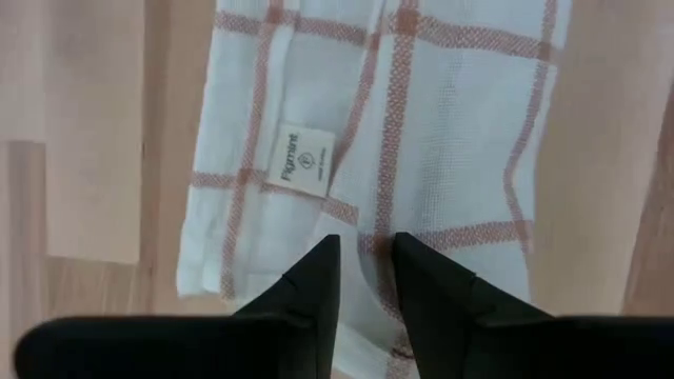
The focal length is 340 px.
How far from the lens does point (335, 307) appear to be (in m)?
0.08

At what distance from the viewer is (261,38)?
130 millimetres

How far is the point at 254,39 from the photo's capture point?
130 mm

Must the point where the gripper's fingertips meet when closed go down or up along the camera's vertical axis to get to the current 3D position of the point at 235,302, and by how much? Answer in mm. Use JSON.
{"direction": "down", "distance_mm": 25}

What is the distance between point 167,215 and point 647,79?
22.0 centimetres

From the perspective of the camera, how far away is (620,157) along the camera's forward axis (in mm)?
150

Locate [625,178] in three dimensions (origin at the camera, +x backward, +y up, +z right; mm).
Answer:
(-152, 7, 128)

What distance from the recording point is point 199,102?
0.490 ft

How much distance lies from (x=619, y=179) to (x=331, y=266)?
0.15 meters

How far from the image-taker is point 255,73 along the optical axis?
0.13 m

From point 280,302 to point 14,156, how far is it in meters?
0.18

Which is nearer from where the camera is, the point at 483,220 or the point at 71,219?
the point at 483,220

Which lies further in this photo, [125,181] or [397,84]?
[125,181]

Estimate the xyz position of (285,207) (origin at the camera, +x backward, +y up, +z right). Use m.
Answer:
(-0.135, -0.006, -0.021)

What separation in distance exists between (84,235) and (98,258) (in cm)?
1.3

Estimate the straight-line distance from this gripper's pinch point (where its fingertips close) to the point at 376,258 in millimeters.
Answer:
3

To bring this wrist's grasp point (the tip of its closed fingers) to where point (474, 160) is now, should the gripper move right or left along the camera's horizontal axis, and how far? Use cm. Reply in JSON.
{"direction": "right", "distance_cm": 3.5}

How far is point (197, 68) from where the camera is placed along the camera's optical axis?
0.15 metres

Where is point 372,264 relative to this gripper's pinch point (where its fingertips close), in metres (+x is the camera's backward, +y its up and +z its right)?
(-0.001, -0.004, 0.000)

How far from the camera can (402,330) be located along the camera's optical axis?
11.0 centimetres

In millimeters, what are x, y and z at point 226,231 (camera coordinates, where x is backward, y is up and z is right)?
(-136, -15, -45)

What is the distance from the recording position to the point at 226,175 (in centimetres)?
13.5

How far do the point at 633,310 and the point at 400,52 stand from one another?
0.548 feet

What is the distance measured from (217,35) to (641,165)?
0.19m

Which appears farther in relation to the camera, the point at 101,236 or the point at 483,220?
the point at 101,236
